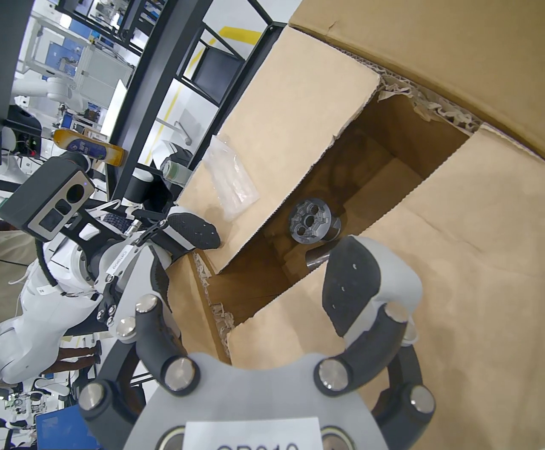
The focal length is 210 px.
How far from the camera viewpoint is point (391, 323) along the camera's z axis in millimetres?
68

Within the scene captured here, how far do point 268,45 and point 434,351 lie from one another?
101.9 centimetres

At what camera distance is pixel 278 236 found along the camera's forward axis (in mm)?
341

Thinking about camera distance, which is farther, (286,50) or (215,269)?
(215,269)

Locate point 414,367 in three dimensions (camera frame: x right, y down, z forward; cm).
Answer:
(5.7, 5.1, 7.3)

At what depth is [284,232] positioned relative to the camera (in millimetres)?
333

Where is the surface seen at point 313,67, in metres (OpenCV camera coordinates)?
(0.039, -0.126, 0.149)

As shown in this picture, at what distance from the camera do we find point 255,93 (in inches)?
7.57

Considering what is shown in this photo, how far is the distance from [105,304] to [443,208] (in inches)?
10.38

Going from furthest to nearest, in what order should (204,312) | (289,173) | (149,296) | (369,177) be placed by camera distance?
(369,177)
(204,312)
(289,173)
(149,296)

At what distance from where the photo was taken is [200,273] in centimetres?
22.4

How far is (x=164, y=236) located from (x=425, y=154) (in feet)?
0.840

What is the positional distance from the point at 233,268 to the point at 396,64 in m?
0.238

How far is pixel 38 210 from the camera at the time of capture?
14.4cm

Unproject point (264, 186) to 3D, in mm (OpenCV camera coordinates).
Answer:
(0, -36, 178)

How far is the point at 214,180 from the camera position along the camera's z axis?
0.224 meters

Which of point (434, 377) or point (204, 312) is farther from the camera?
point (204, 312)

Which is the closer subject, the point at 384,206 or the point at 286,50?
the point at 286,50

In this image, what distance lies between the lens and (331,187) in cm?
27.7

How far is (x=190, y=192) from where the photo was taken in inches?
10.40

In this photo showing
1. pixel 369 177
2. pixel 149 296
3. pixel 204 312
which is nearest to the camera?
pixel 149 296

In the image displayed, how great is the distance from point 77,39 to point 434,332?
424.5 cm

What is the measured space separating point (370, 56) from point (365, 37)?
0.015 m
